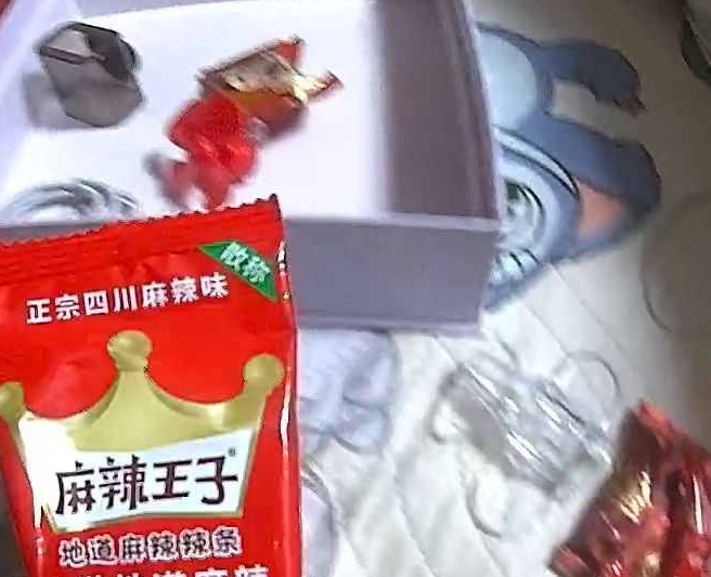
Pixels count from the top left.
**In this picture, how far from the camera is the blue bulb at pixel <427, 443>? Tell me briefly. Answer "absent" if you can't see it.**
absent

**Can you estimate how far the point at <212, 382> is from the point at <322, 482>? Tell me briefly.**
Best guess: 133 mm.

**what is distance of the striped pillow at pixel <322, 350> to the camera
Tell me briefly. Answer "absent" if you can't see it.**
absent

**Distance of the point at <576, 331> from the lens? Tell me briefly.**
252 mm or so.

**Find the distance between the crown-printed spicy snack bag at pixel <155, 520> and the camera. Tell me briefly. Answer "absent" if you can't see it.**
Its depth is about 95 mm.

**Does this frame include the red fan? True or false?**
false

